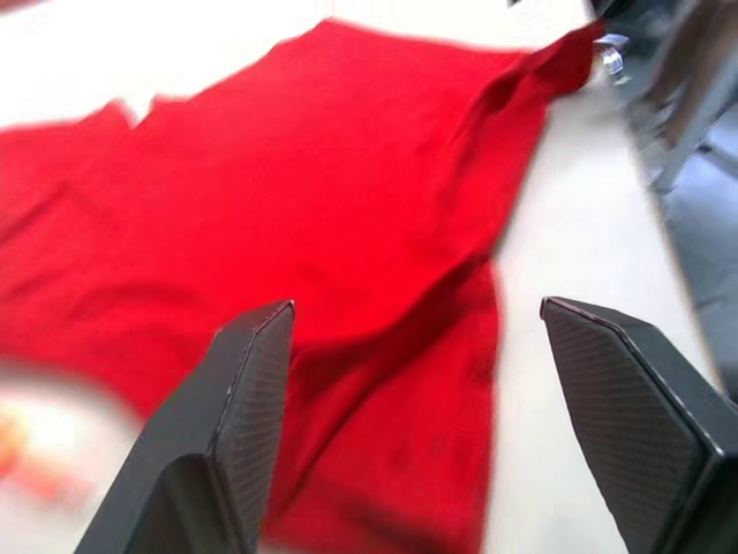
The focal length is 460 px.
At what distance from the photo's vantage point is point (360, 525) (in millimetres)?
139

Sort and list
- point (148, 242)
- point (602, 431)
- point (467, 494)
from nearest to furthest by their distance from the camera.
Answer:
1. point (602, 431)
2. point (467, 494)
3. point (148, 242)

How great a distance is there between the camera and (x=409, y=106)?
326 millimetres

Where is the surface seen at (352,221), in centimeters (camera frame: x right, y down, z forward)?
(-0.8, -3.0, 24.5)

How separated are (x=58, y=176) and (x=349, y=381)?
0.821 feet

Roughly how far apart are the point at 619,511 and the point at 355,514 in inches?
3.50

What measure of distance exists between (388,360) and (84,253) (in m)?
0.18

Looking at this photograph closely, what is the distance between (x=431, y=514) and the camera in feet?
0.45

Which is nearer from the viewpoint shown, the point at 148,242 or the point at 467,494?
the point at 467,494

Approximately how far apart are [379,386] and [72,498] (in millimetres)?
112

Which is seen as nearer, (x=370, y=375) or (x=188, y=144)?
(x=370, y=375)

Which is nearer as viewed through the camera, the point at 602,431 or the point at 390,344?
the point at 602,431

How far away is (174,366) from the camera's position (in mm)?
187

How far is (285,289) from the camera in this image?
0.21 m

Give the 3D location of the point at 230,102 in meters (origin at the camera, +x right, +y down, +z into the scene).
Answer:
(-0.106, -0.134, 0.348)

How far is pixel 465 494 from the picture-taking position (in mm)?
141

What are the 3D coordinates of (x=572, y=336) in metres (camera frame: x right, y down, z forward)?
(0.041, 0.012, 0.091)

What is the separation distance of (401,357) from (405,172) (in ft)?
0.44

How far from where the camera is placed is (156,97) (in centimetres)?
35.8

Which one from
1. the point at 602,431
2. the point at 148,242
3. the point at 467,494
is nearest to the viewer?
the point at 602,431

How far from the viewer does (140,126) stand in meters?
0.33

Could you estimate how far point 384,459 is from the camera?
151 mm

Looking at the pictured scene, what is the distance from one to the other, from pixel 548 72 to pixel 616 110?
0.06 m
